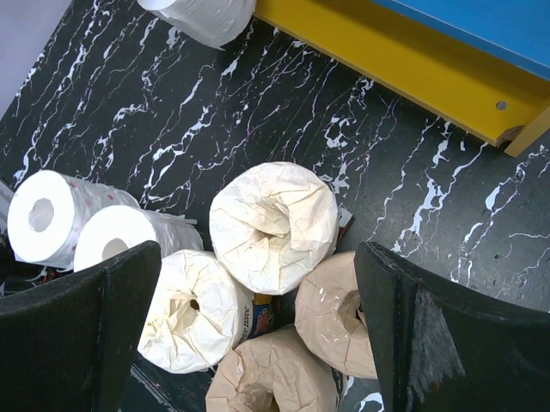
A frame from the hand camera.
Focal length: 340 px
In terms of actual size, which is smaller: the tan roll seen at (329, 326) or the paper towel wrapper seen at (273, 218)?
=> The tan roll
To reach the tan roll seen at (329, 326), which way would the white roll seen at (117, 227) need to slide across the image, right or left?
=> Right
Considering the location of the paper towel wrapper seen at (273, 218), what displacement along the camera's left/right, up/down and forward/back would the tan roll seen at (329, 326) need to reach it?
=> 4 centimetres to the left; 9 centimetres up; 4 centimetres forward
With the tan roll seen at (329, 326) as the reference, is the white roll seen at (117, 227) down or up on screen?
=> Up
